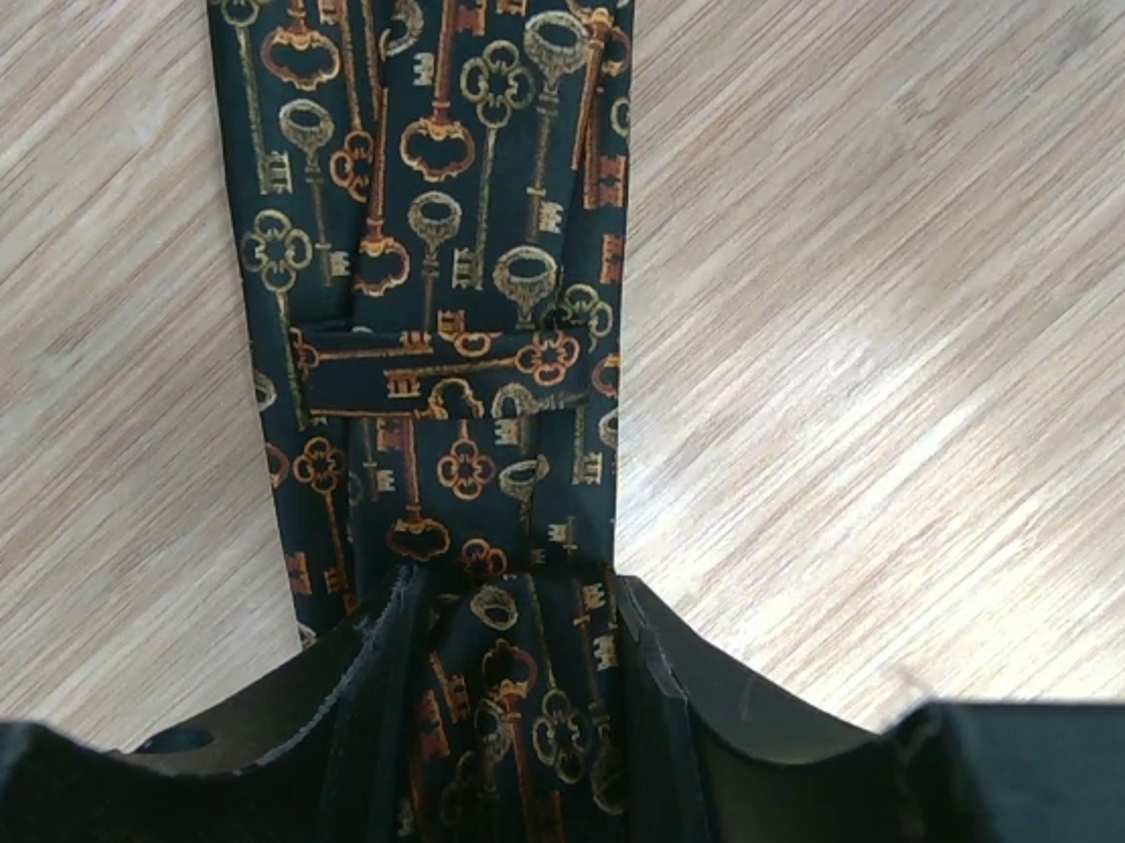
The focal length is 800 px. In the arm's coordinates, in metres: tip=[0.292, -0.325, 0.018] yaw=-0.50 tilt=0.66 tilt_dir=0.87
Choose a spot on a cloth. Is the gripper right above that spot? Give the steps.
Cloth: pixel (430, 167)
Where the gripper would land: (515, 588)
Offset right in the picture ~ -0.014 m
Offset up in the picture ~ 0.073 m
Picture right, in the arm's axes = (cos(yaw), sin(yaw)) = (cos(-0.50), sin(-0.50)) = (0.878, -0.479)
Picture up, in the arm's axes = (-sin(yaw), cos(yaw)) = (0.479, 0.878)
Move = offset right * picture right + offset up * picture up = -0.014 * (0.878, -0.479) + 0.073 * (0.479, 0.878) = (0.023, 0.071) m
New position = tip + move = (0.292, -0.325) + (0.023, 0.071) = (0.315, -0.254) m
Length of the move = sqrt(0.023**2 + 0.071**2) = 0.075 m
Lined up (within 0.02 m)? 0.075 >= 0.02, so no
